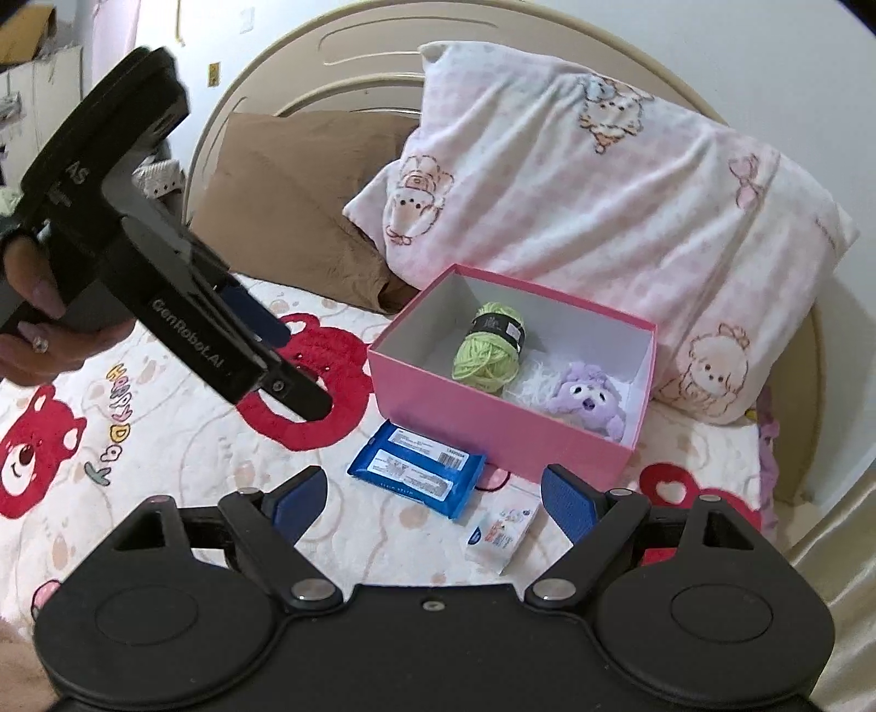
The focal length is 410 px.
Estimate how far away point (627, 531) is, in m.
0.073
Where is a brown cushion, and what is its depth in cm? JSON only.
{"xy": [281, 186], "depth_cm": 65.5}
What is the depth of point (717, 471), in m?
0.401
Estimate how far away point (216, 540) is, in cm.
7.8
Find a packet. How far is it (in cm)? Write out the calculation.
Position in the image: (399, 460)
Endpoints: (367, 443), (472, 489)
Apparent size = sqrt((472 - 367)^2 + (489 - 443)^2) = 115 px
True size: about 12.6 cm
Distance = focal length * true size / apparent size = 410 * 12.6 / 115 = 44.9 cm
